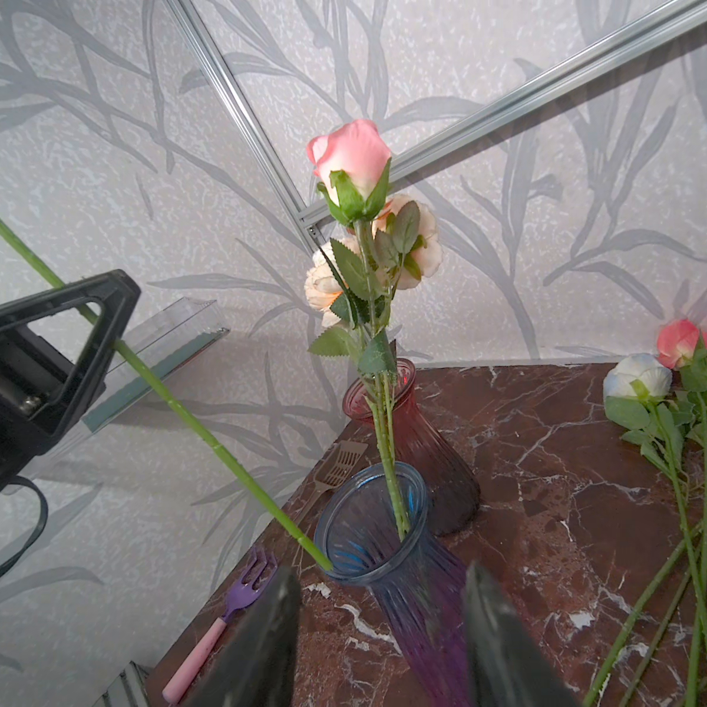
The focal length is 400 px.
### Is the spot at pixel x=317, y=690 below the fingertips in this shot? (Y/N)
Y.

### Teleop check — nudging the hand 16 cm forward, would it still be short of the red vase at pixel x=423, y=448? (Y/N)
Y.

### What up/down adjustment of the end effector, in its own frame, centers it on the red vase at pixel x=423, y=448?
Move the gripper 22.8 cm down.

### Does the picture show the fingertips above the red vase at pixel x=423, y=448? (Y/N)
N.

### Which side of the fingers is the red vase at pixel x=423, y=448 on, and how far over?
6.4 cm right, roughly.

